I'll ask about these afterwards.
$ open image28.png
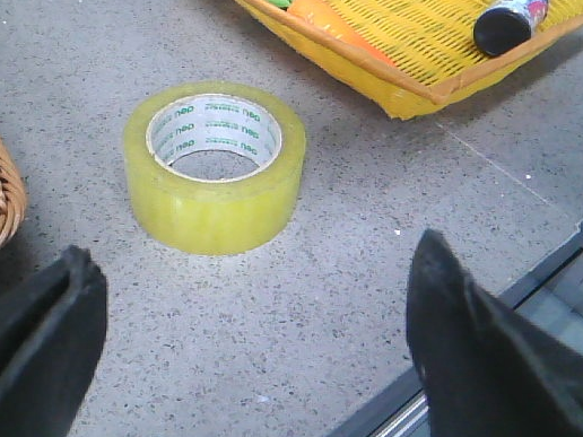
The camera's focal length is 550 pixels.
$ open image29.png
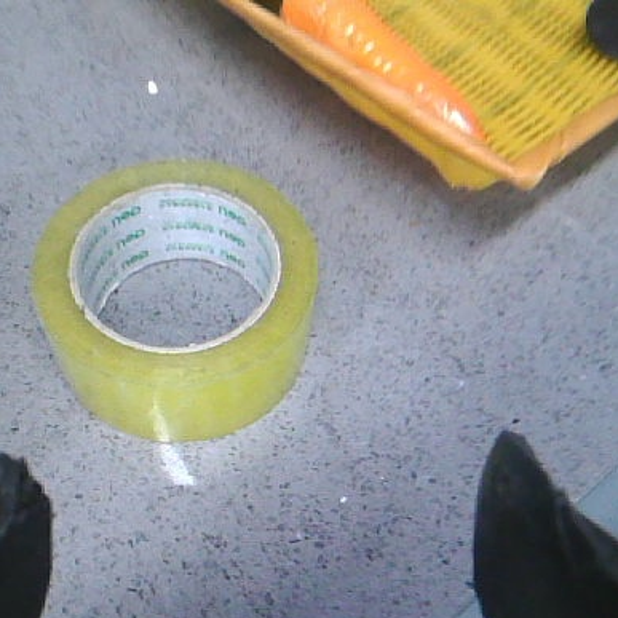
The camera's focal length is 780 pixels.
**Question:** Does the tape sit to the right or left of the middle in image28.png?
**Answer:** left

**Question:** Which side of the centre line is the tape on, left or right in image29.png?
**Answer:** left

